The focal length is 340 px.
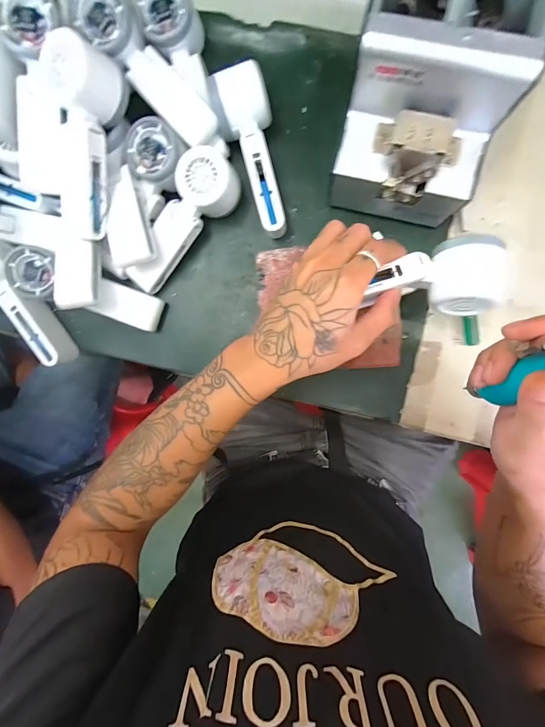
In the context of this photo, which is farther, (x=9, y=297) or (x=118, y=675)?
(x=9, y=297)

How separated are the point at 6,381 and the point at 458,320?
0.83 m

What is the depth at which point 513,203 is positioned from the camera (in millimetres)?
370

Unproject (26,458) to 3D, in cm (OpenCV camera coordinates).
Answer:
(-42.2, 16.2, 58.1)

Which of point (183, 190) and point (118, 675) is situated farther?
point (183, 190)

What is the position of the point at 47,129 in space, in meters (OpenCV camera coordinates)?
(-0.221, -0.229, 0.332)

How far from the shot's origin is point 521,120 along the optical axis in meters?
0.36

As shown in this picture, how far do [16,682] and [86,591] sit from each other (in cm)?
5.7

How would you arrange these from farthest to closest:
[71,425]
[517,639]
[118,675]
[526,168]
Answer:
1. [71,425]
2. [526,168]
3. [517,639]
4. [118,675]

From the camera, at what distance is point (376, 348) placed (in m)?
0.36

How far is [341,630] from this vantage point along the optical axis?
240 millimetres

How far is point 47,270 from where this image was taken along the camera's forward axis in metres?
0.38

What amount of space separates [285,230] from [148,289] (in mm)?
174

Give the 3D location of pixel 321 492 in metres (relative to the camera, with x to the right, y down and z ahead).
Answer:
(0.070, 0.183, 0.483)

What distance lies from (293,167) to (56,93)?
0.789 feet

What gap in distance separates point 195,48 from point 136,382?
2.609 ft

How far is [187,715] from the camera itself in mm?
183

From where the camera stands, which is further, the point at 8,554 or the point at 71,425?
the point at 71,425

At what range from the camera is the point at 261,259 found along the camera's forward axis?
14.01 inches

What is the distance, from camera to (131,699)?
0.609ft

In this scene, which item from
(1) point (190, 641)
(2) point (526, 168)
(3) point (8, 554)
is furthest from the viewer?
(3) point (8, 554)

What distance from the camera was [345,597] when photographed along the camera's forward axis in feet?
0.89

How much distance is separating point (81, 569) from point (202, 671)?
119 mm
